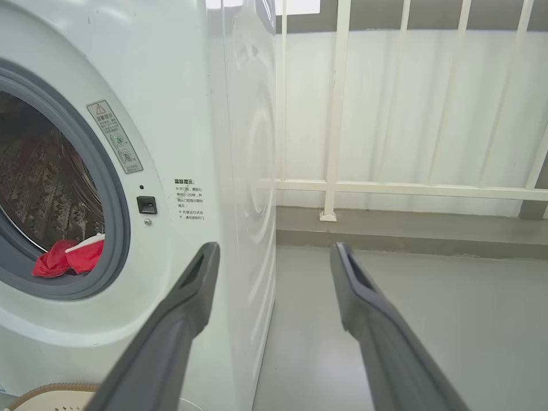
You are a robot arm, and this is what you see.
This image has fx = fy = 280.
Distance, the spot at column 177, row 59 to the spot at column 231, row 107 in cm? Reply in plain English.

Roughly 7.7 centimetres.

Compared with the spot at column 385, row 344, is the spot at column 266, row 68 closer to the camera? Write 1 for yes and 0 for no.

0

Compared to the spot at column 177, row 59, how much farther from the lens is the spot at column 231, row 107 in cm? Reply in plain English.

Just about 6.3 centimetres.

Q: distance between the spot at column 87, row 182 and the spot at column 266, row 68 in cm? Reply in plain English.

Best guess: 57.4 centimetres.

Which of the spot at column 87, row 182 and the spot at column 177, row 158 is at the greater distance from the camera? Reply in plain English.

The spot at column 87, row 182 is the farther one.

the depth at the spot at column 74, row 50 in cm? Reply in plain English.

The depth is 26.1 centimetres.

